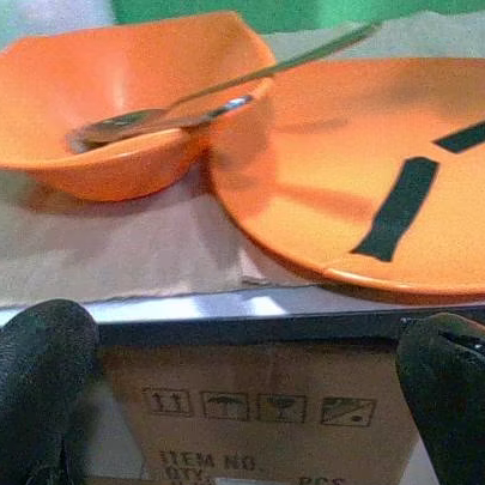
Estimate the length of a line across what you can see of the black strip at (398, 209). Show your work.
True size ≈ 1.7 cm
Edges: (385, 201), (413, 219)
Size in the image = √((413 − 385)² + (219 − 201)²) = 33 px
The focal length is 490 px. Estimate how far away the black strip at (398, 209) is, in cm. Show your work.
Distance from the camera = focal length × true size ÷ size in the image = 490 × 1.7 ÷ 33 = 25.2 cm
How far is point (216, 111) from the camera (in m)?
0.190
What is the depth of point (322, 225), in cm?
23.5
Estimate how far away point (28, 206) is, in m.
0.288
